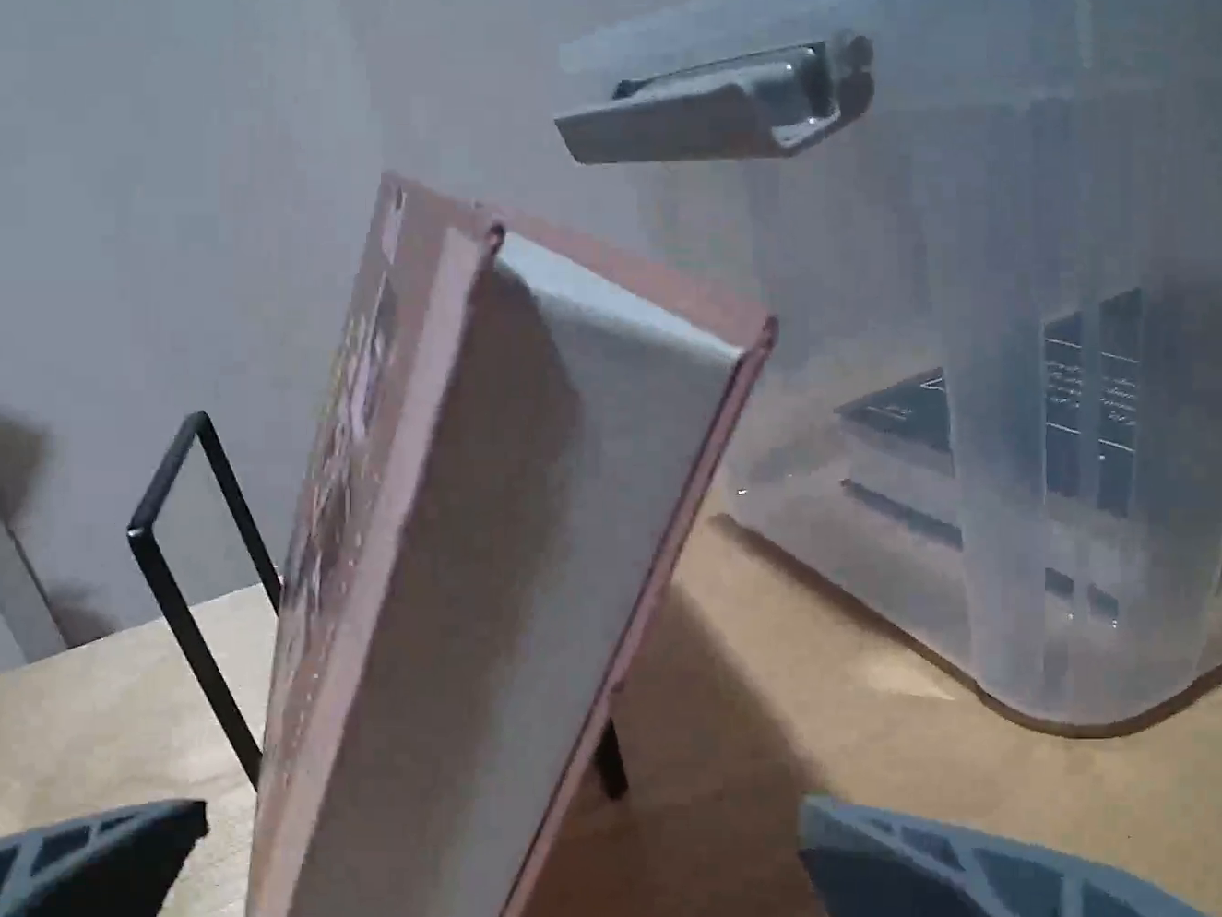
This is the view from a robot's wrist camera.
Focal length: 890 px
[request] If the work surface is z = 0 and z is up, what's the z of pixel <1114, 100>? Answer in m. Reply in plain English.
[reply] Its height is 0.186 m.
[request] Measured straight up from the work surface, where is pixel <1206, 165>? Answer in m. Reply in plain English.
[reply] It's 0.168 m up.
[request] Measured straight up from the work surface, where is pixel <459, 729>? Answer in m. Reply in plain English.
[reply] Its height is 0.129 m.
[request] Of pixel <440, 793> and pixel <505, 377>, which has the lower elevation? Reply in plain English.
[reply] Pixel <440, 793> is lower.
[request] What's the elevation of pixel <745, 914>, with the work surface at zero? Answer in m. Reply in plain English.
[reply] Its height is 0.000 m.
